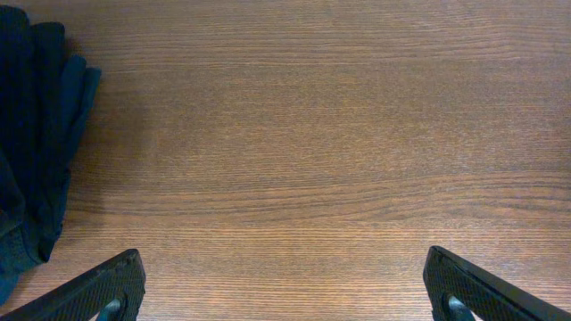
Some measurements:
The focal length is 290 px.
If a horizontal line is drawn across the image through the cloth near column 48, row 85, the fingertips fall below it.
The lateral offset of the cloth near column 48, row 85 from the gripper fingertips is 23.2 cm to the left.
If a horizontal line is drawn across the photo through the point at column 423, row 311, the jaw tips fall above it.
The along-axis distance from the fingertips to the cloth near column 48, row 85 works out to 21.2 cm.
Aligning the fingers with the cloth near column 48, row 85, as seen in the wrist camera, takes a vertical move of 1.6 cm up.
